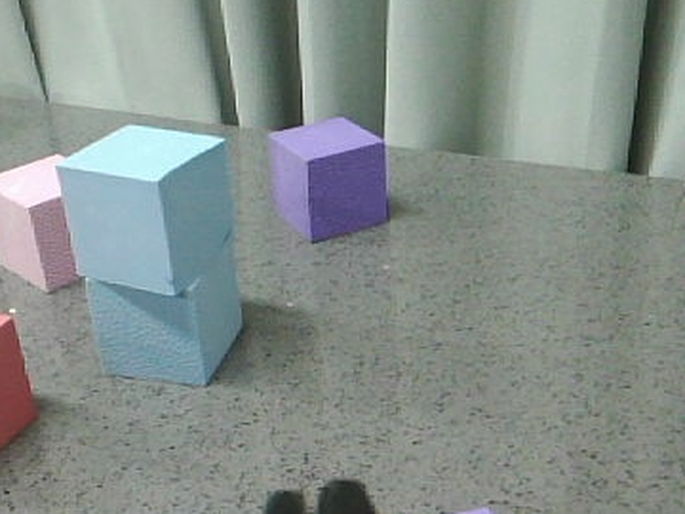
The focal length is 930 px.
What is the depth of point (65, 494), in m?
0.425
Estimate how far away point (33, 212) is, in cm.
56.1
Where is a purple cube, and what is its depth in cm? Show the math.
Pixel: (328, 162)
Edges: (275, 192), (385, 164)
Size in the image = √((385 − 275)² + (192 − 164)²) = 114 px
Actual size ≈ 7.9 cm
Distance from the camera = focal length × actual size ÷ size in the image = 930 × 7.9 ÷ 114 = 64.4 cm
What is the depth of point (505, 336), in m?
0.518
